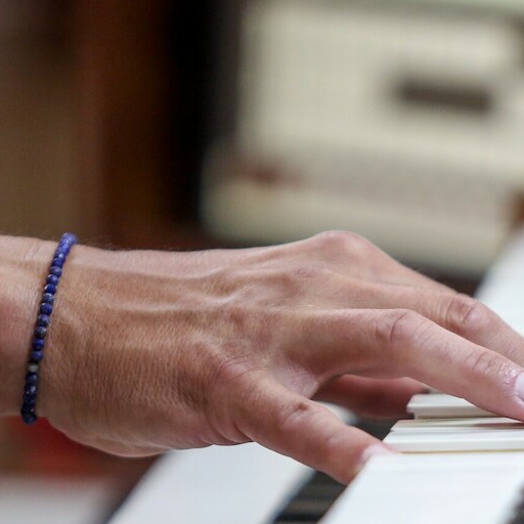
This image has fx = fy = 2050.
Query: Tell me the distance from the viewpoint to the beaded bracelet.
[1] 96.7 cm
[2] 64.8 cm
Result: 2
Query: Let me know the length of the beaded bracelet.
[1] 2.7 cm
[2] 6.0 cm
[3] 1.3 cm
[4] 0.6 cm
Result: 2
